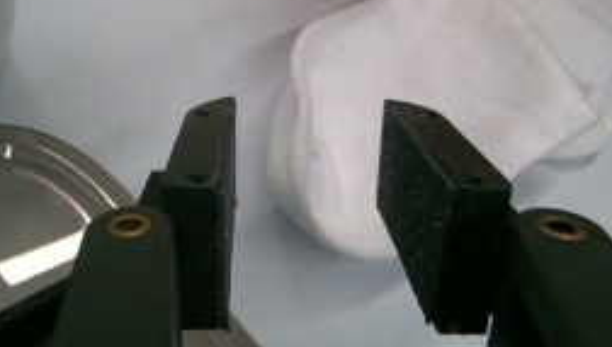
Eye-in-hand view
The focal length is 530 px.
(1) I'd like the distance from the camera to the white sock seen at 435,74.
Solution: around 19.4 centimeters
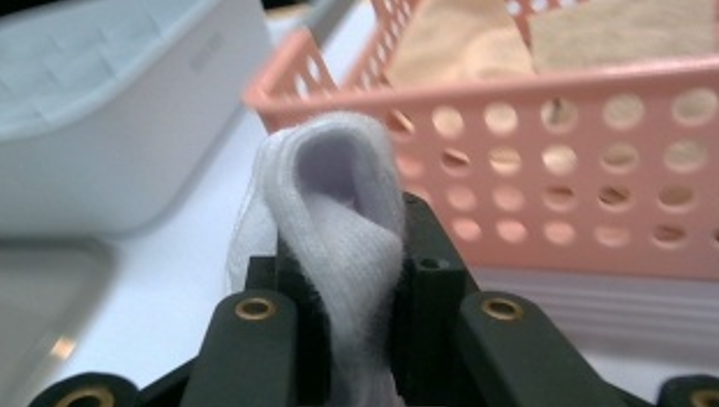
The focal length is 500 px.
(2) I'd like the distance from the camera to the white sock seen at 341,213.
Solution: around 8.5 centimeters
